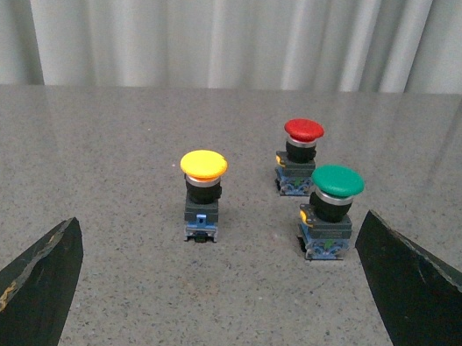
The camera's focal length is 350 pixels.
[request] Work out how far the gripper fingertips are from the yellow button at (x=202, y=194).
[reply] About 7.4 inches from the yellow button at (x=202, y=194).
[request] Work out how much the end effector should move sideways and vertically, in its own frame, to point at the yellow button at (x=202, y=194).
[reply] The gripper should go 0.3 inches to the right and 4.2 inches down.
